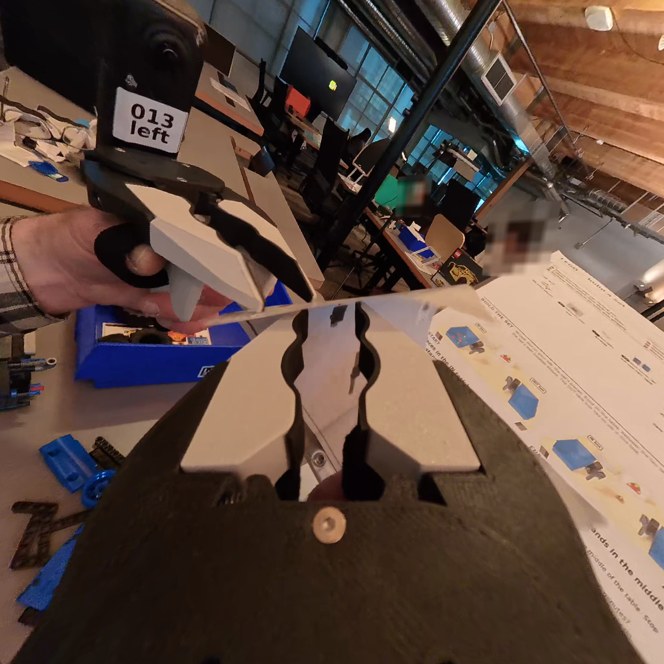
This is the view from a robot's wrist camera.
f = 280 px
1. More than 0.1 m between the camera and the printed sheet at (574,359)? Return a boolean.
True
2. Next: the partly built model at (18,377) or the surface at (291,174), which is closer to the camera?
partly built model at (18,377)
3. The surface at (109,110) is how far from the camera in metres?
0.161
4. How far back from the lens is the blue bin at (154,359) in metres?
0.334
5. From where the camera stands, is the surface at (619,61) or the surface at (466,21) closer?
surface at (466,21)
